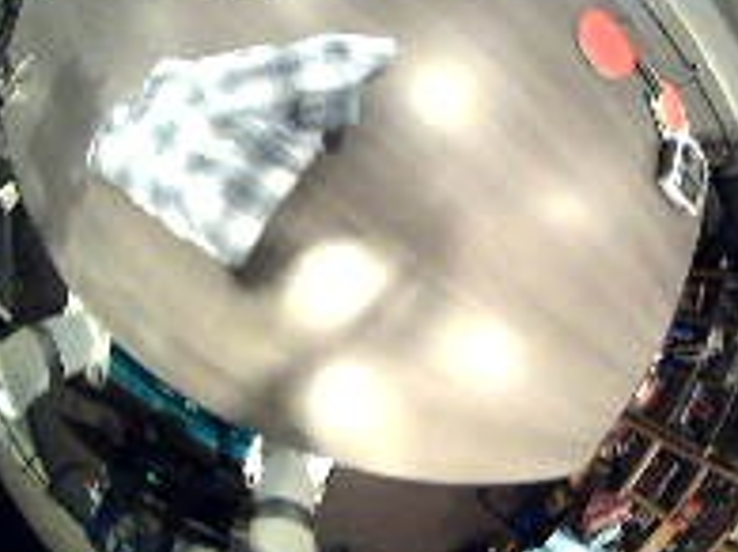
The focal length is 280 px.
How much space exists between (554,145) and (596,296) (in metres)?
0.28

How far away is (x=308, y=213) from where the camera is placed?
348 mm

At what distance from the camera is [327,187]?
34.3cm

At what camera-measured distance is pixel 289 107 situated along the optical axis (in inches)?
10.77

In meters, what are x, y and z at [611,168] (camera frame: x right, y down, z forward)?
(0.430, -0.183, 0.362)

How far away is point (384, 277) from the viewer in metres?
0.37

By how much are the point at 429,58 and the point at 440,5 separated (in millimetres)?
108

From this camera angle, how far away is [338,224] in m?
0.35

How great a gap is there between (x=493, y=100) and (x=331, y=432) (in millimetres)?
540

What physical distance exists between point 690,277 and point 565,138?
7.085 ft

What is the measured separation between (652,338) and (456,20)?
77.3 centimetres

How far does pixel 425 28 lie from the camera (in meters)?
0.31

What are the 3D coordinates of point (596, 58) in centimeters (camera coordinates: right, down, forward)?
(40.7, -40.2, 31.3)

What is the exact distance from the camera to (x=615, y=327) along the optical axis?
1.374 ft

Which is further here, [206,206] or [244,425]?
[244,425]

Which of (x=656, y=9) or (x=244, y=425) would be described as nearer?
(x=244, y=425)

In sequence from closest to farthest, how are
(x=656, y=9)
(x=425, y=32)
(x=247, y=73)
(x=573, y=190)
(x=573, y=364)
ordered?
(x=247, y=73) < (x=425, y=32) < (x=573, y=190) < (x=573, y=364) < (x=656, y=9)

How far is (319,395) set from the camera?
39.0 centimetres

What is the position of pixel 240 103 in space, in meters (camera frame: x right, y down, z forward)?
(-0.145, -0.170, 0.261)

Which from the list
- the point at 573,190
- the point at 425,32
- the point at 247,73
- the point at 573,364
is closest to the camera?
the point at 247,73

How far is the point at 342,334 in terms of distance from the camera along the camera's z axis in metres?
0.38

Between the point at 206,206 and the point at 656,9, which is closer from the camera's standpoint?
the point at 206,206

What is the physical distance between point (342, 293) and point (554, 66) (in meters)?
0.50
